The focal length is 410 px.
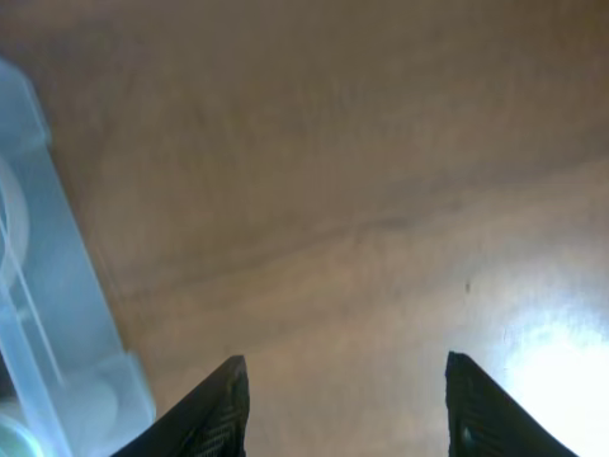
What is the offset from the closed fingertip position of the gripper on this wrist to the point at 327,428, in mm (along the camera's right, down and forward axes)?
(14, 145, 274)

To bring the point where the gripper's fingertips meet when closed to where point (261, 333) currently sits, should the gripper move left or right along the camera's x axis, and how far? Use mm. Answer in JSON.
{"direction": "left", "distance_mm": 45}

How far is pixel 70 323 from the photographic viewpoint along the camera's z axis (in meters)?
0.377

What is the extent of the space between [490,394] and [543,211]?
0.332m

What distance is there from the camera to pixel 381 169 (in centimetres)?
36.1

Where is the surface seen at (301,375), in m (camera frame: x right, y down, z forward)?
(-0.002, 0.131, 0.370)

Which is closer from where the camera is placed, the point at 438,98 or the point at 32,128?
the point at 438,98

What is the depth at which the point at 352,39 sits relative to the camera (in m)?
0.362

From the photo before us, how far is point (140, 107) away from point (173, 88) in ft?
0.113

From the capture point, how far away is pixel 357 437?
0.366 meters

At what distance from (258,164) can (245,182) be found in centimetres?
1.9

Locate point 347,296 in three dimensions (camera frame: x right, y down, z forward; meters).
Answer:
(0.039, 0.060, 0.365)

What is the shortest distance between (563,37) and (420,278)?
0.249m

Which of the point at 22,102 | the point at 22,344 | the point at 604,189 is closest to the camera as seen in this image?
the point at 22,344

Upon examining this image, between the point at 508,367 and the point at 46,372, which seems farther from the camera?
the point at 508,367

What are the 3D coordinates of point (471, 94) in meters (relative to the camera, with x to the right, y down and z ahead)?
(0.148, -0.119, 0.352)

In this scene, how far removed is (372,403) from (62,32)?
0.436 m

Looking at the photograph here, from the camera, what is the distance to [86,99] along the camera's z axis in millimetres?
387

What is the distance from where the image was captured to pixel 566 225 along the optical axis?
1.131 feet

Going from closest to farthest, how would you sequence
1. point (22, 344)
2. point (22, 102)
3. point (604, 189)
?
1. point (22, 344)
2. point (604, 189)
3. point (22, 102)

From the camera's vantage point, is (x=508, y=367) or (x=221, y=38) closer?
(x=508, y=367)

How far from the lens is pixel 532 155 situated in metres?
0.347

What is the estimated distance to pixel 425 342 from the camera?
1.177ft

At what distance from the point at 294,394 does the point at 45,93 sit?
0.354 m

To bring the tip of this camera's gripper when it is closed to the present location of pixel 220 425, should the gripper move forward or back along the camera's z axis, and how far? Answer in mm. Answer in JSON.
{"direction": "back", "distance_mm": 18}

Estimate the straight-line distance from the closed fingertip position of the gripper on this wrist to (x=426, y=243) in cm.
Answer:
28.3

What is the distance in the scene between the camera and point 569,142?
344 mm
